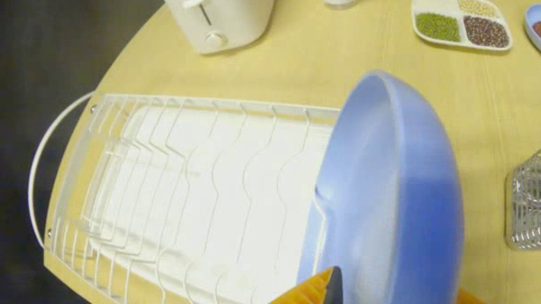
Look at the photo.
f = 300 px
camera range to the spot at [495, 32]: 31 centimeters
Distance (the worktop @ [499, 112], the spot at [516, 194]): 13 centimeters
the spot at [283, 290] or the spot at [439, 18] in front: the spot at [283, 290]
